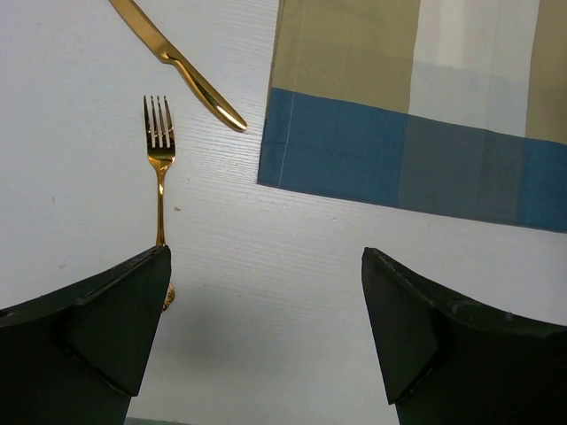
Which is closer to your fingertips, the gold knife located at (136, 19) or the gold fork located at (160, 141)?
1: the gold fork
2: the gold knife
1
